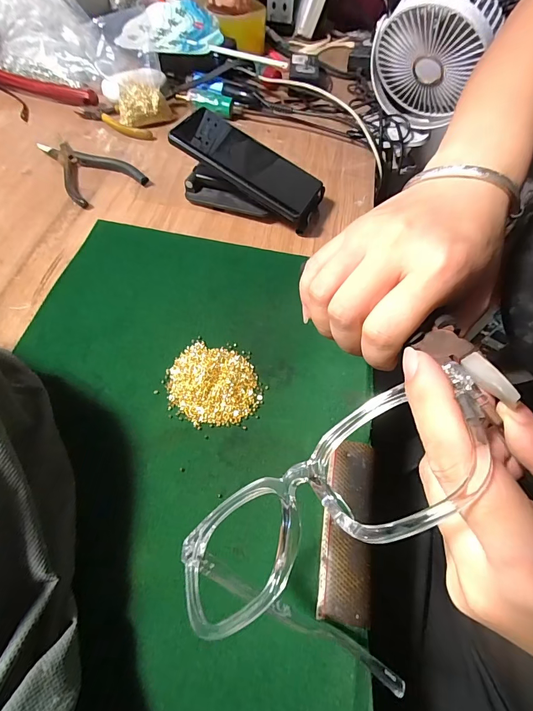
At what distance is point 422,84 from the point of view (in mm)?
474

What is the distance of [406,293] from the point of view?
0.15 m

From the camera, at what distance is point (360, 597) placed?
235mm

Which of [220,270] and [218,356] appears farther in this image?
[220,270]

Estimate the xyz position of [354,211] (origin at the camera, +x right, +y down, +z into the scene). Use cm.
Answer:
(10.6, -17.4, 43.6)

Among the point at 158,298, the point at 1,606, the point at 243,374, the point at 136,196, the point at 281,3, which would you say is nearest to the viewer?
the point at 1,606

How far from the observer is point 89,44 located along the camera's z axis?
52.4 centimetres

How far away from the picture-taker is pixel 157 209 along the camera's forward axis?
1.382ft

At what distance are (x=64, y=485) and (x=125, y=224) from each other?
0.928ft

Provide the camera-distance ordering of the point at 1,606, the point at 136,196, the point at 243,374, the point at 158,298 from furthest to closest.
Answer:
the point at 136,196
the point at 158,298
the point at 243,374
the point at 1,606

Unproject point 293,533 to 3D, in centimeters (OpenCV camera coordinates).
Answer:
(1.0, 6.7, 13.6)

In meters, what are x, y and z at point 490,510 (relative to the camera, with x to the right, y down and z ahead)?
(0.065, 0.045, 0.104)

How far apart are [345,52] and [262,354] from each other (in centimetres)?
66.8

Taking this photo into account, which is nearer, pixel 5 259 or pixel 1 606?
pixel 1 606

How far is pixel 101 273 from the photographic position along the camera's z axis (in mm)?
362

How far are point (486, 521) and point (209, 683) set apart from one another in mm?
205

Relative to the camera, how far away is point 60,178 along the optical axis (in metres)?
0.43

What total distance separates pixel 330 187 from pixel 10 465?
0.43 metres

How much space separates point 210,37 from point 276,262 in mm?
410

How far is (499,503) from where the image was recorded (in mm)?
104

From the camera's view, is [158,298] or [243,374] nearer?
[243,374]

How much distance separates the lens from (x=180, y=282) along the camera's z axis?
0.36 m

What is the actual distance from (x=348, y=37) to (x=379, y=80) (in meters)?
0.28
